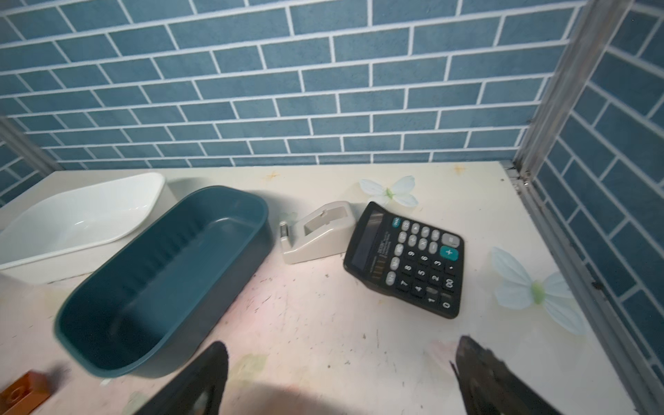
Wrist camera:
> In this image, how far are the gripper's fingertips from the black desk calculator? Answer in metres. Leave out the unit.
0.23
